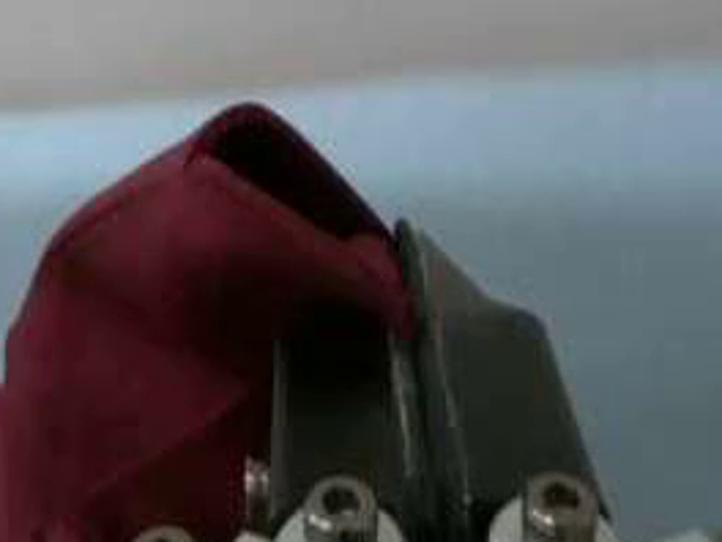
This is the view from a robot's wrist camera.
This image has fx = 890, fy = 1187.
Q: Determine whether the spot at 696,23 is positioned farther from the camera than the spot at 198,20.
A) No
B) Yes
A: A)
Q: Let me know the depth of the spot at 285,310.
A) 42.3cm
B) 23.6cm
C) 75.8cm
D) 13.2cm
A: D)
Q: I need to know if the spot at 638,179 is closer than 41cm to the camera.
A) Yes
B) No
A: B)
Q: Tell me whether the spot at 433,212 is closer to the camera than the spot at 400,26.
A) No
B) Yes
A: B)
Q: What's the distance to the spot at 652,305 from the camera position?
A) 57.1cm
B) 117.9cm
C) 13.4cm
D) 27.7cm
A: A)
